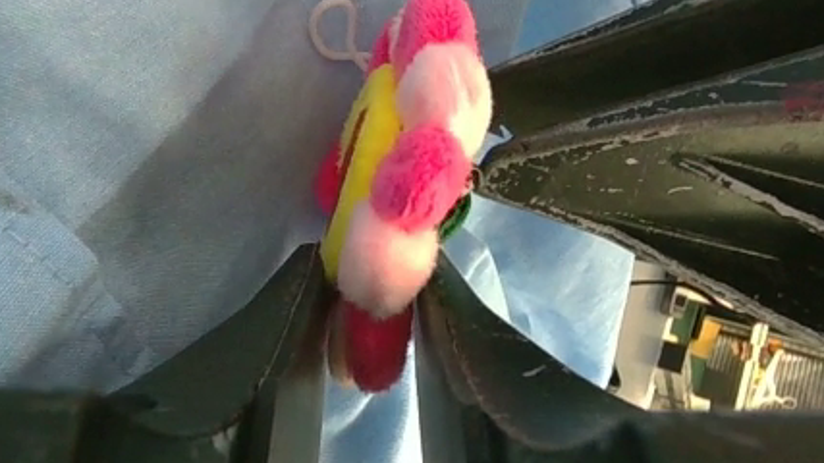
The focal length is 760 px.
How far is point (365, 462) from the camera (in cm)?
16.4
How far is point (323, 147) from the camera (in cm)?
14.8
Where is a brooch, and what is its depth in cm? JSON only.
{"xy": [402, 182], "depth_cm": 10.7}
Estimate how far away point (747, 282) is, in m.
0.145
